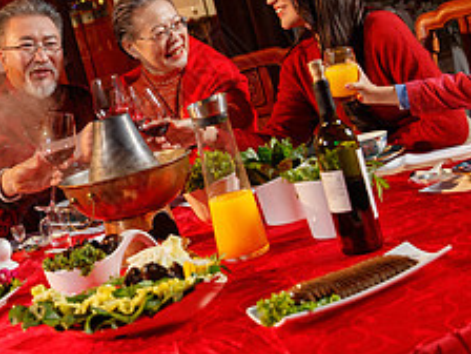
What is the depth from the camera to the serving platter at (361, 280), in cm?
116.7
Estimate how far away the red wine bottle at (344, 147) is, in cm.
132.8
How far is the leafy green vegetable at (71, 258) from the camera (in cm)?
149.9
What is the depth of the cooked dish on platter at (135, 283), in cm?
122.7
